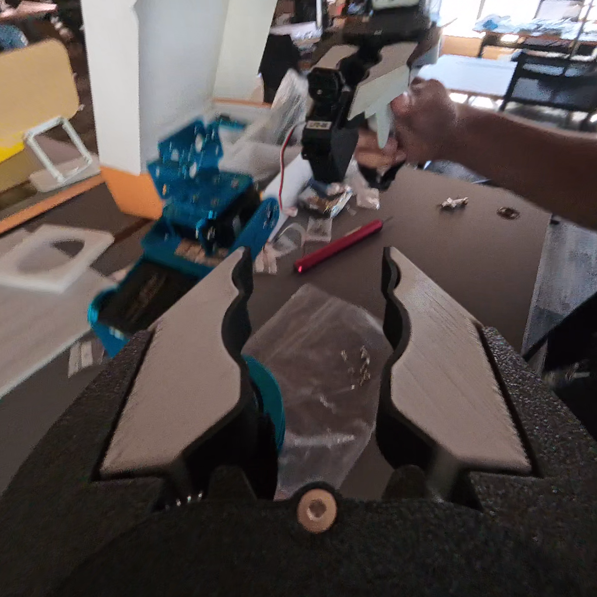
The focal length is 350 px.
Input: Quick one: depth of the spot at pixel x=439, y=189?
Output: Looks like 62.9 cm.
Input: For this image, determine the depth of the spot at pixel x=450, y=449.
Output: Close to 6.3 cm.
Input: Estimate how far from the lens the spot at pixel x=413, y=470 is.
Output: Estimated at 6.0 cm.
Input: What's the difference between how far the spot at pixel x=501, y=58 is and how far the spot at pixel x=10, y=88 is from the camera?
Output: Just about 258.2 cm.
